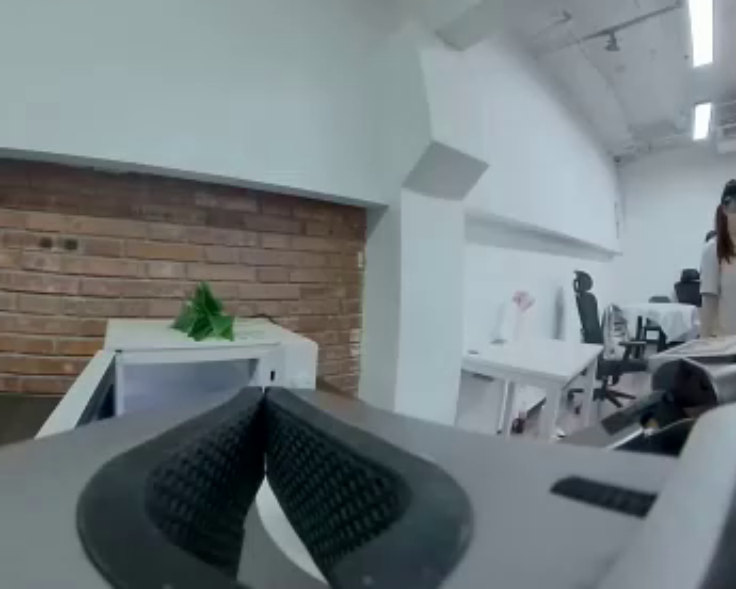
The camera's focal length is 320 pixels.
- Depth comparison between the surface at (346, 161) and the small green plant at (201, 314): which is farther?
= surface at (346, 161)
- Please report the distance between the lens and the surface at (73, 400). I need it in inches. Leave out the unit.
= 10.1
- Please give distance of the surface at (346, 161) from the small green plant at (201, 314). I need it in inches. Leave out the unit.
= 29.3
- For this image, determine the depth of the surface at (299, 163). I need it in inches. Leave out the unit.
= 36.9
